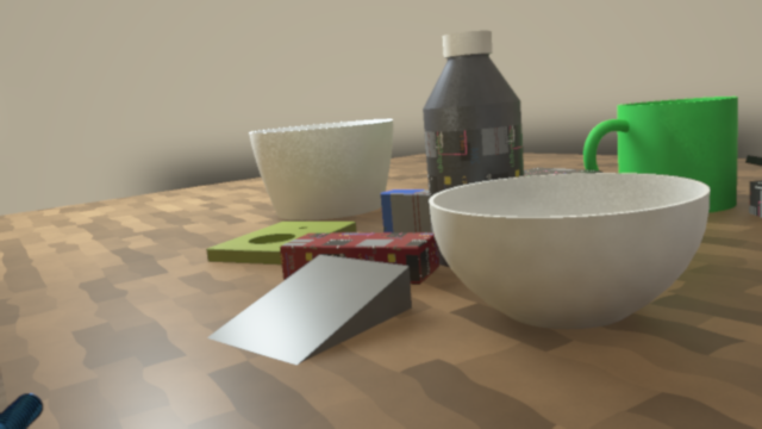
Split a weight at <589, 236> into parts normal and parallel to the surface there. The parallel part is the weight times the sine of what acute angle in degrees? 85 deg
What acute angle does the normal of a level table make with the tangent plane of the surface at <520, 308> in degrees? 44 deg
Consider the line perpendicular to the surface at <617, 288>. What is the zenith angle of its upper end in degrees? 59 deg
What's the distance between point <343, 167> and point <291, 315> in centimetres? 29.5 cm
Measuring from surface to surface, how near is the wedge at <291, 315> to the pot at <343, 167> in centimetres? 22.9 cm
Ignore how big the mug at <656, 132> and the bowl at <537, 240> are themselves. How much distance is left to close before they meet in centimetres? 16.3 cm
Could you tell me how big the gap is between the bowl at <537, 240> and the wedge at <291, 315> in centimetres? 2.0 cm
